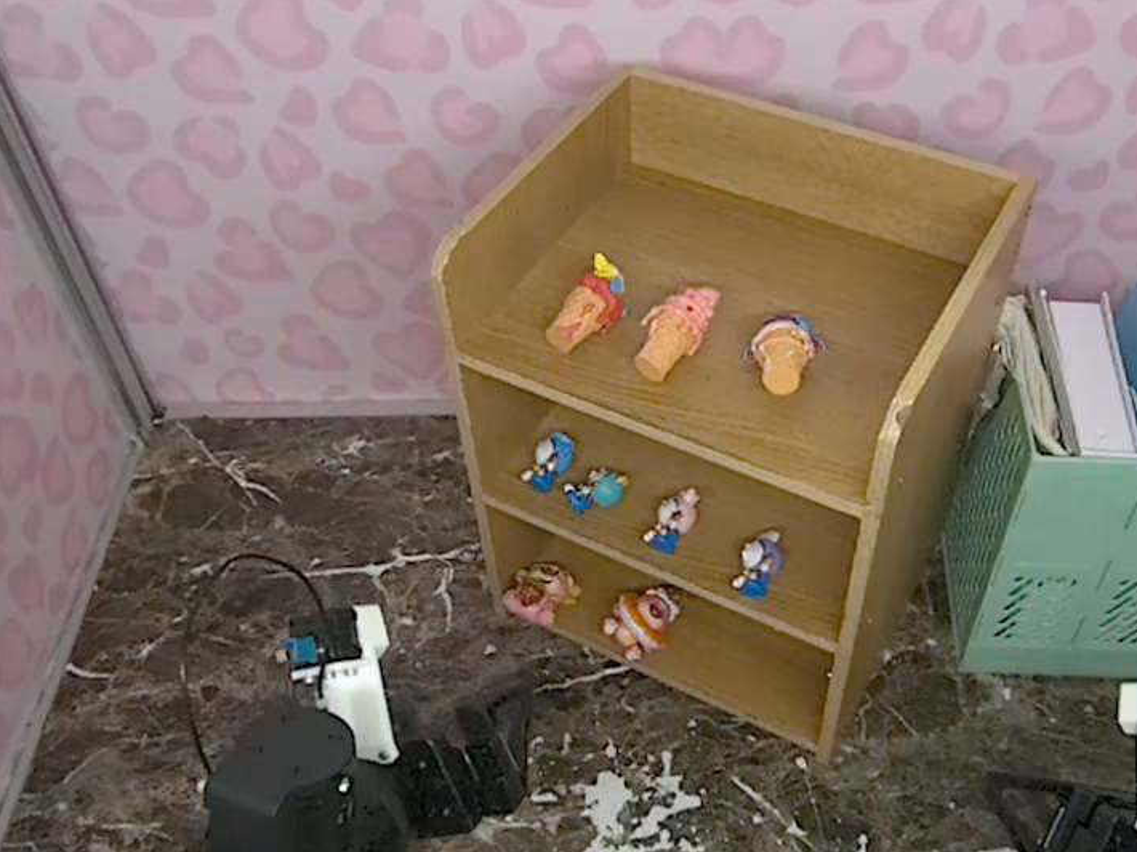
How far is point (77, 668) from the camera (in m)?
1.050
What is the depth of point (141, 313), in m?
1.188
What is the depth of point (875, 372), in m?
0.809
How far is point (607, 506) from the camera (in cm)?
92.2
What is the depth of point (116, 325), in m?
1.181
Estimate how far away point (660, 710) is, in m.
1.016
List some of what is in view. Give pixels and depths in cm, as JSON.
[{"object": "blue pink pig figure", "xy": [678, 511], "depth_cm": 89.2}, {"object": "small purple figure toy", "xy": [761, 554], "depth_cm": 86.6}, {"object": "sprinkled ice cream cone toy", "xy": [599, 298], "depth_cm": 81.3}, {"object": "small blue figure toy", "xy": [556, 452], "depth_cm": 93.2}, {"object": "wooden three-tier shelf", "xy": [711, 343], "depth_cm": 80.8}, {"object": "pink red toy", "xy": [641, 622], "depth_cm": 99.9}]
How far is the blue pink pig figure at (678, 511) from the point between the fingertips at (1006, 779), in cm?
29.6
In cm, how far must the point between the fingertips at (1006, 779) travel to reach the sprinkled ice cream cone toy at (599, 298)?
42.6
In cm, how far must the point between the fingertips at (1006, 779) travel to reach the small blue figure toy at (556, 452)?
40.6
